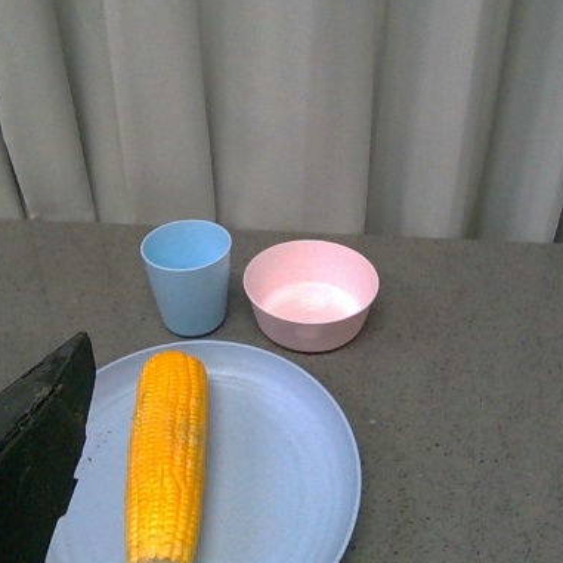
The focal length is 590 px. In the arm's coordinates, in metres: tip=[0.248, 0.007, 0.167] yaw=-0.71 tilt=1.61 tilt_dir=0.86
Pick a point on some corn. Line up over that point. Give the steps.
Corn: at (169, 452)
Spot straight below the gripper: below the picture
Gap right in the picture ≈ -0.081 m
Gap up in the picture ≈ 0.177 m
Picture right, in the arm's axes = (cos(yaw), sin(yaw)) = (cos(-0.71), sin(-0.71)) = (0.758, -0.652)
Picture up, in the arm's axes = (-sin(yaw), cos(yaw)) = (0.652, 0.758)
Move = gap right × picture right + gap up × picture up = -0.081 × (0.758, -0.652) + 0.177 × (0.652, 0.758) = (0.054, 0.187) m
New position = tip + move = (0.248, 0.007) + (0.054, 0.187) = (0.302, 0.194) m
Length of the move = √(0.054² + 0.187²) = 0.195 m
Lined up before moving (within 0.02 m)? 0.195 ≥ 0.02, so no
